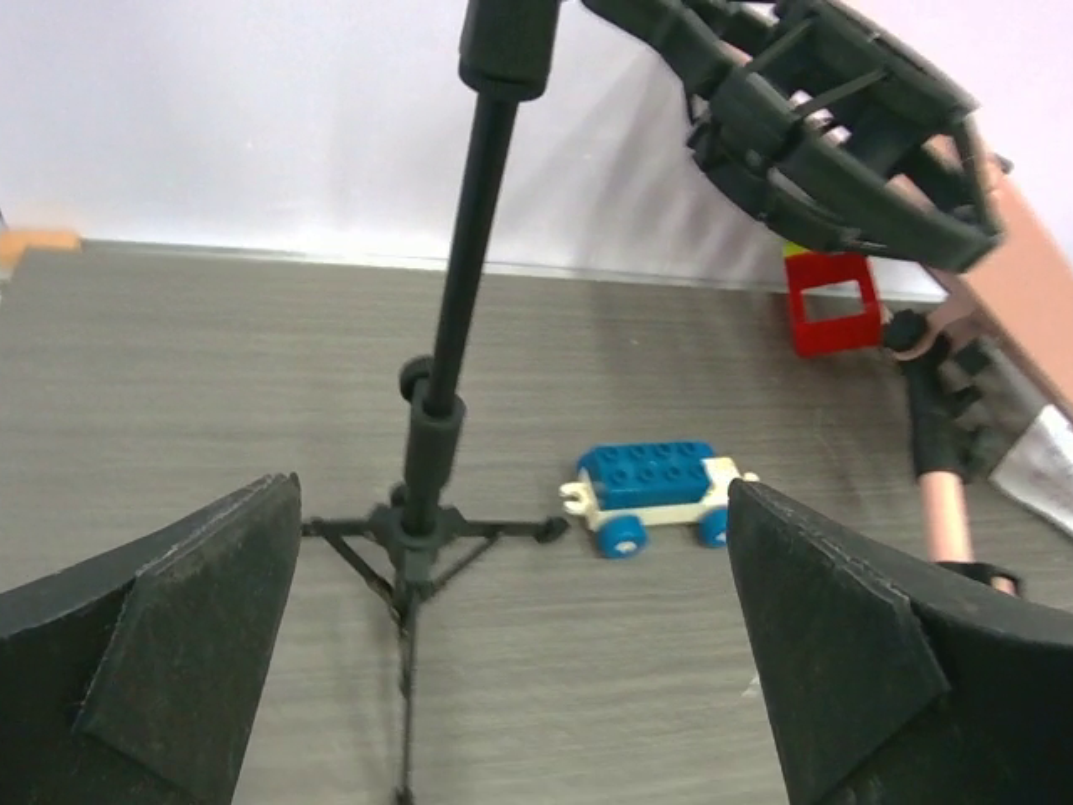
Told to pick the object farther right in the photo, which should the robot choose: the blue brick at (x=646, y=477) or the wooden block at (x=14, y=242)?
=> the blue brick
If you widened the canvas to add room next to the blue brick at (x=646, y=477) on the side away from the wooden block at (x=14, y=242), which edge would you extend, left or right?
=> right
